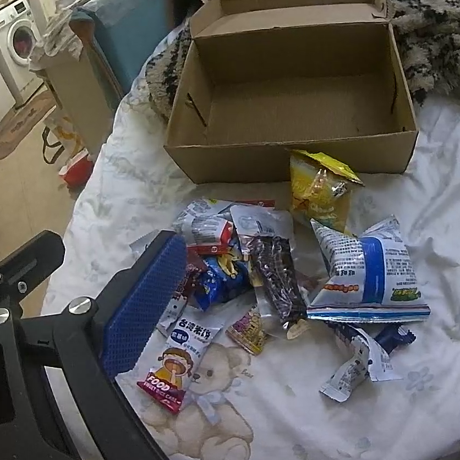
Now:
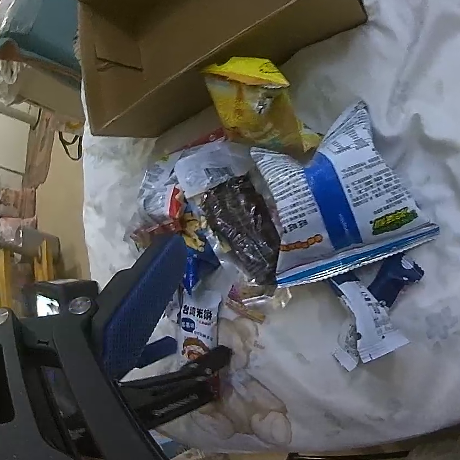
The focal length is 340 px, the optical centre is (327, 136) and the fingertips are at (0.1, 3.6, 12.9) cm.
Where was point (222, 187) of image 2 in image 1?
[268, 239]
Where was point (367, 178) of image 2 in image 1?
[398, 260]
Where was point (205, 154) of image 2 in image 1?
[256, 212]
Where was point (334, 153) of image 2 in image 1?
[381, 238]
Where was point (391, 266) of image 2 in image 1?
[391, 330]
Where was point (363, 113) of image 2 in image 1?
[396, 225]
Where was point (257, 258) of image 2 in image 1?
[284, 298]
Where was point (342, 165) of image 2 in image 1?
[385, 246]
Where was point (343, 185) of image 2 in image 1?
[384, 258]
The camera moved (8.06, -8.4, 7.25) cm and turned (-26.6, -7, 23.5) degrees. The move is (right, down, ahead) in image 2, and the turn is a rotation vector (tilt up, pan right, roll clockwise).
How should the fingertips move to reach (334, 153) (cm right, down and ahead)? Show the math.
Match in image 1: (381, 238)
Lens distortion: small
Without the rotation = (381, 238) rotated by (26.6, 7, -23.5) degrees = (428, 42)
Disparity in y = 42 − 153 = -111 px
Pixels from centre = 42 − 136 = -94 px
Depth = (focal length × move down − pixels from centre × move ahead) / disparity = (340 × (-8.4) − (-94) × 7.25) / (-111) = (-2856 − (-681.5)) / (-111) = -2174.5 / (-111) = 19.6 cm
Right of the camera = (x − centre x) × depth / focal length = (334 − 327) × 19.6 / 340 = 0.4 cm
Down from the camera = (y − centre y) × depth / focal length = (153 − 136) × 19.6 / 340 = 1.0 cm
Offset = (right, down, depth) − fingertips = (0.4, 1.0, 19.6) − (0.1, 3.6, 12.9) = (0.3, -2.6, 6.7) cm
Is that point where the fingertips would close? no
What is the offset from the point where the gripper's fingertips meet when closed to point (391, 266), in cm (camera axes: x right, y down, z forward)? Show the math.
Match in image 1: (391, 330)
Lens distortion: too large to triangulate
Depth ≈ 20.5 cm
Right of the camera ≈ 4.1 cm
Down from the camera ≈ 8.3 cm
Offset = (right, down, depth) − fingertips = (4.1, 8.3, 20.5) − (0.1, 3.6, 12.9) = (4.0, 4.7, 7.6) cm
Is that point where the fingertips would close? no
